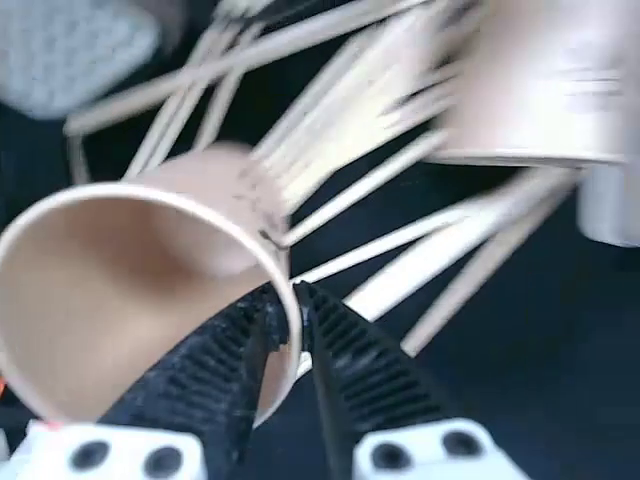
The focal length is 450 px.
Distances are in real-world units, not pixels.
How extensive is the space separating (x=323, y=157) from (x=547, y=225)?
0.133 m

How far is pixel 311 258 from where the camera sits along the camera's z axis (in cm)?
24.2

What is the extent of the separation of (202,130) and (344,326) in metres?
0.139

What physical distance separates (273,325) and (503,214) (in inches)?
6.83

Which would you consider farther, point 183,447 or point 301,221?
point 301,221

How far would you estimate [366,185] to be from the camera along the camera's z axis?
0.770 ft

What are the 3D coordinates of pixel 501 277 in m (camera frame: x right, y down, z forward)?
(0.107, 0.025, 0.260)

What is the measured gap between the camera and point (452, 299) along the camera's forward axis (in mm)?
260

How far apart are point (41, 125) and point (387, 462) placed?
211mm

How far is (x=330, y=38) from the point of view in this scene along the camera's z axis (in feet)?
0.697

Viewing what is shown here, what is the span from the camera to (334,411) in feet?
0.293

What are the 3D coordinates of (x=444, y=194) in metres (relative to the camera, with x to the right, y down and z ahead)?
(0.069, -0.021, 0.242)

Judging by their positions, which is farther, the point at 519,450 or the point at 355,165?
the point at 519,450

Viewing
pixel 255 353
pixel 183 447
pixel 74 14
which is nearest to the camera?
pixel 183 447

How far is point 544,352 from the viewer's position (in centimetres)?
27.7

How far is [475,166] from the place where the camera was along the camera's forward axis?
240 millimetres

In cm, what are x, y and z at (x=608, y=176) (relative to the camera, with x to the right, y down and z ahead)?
(15.8, -3.1, 24.5)

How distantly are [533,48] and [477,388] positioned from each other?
0.195m

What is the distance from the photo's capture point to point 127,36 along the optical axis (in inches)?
7.48

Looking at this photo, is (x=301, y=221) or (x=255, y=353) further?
(x=301, y=221)

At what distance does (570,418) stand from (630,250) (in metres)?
0.114

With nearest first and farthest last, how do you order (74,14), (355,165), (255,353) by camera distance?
1. (255,353)
2. (74,14)
3. (355,165)

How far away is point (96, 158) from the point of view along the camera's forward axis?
21.7cm
